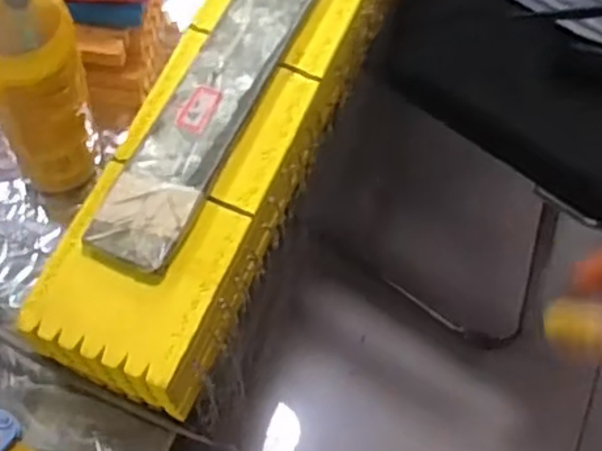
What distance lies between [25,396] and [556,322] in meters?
0.324

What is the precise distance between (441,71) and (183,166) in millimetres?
613

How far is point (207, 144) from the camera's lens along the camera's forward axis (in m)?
0.373

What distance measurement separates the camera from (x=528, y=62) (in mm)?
906

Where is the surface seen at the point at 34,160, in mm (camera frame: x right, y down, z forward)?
(-151, -37, 411)

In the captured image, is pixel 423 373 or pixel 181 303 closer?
pixel 181 303

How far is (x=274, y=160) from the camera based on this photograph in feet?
1.246

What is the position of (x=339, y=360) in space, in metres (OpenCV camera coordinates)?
(0.059, 0.219, 1.195)

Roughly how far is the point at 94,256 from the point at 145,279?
28 millimetres

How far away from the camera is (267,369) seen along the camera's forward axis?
3.762 ft

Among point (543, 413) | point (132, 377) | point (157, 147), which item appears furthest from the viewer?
point (543, 413)

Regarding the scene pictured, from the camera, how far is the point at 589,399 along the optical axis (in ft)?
3.931

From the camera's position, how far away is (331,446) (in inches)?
44.55

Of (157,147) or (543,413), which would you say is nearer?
(157,147)

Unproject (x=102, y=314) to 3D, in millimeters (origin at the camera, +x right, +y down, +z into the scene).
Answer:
(-91, 41, 330)

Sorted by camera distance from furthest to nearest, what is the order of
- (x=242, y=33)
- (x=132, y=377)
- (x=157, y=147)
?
(x=242, y=33) > (x=157, y=147) > (x=132, y=377)

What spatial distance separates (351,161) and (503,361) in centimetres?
40.4

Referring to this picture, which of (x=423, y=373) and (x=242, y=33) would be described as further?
(x=423, y=373)

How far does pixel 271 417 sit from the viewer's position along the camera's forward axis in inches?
43.82

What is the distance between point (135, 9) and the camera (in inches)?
16.91

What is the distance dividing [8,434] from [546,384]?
1023 millimetres

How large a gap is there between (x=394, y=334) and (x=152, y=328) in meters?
0.944

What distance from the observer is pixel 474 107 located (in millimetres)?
926
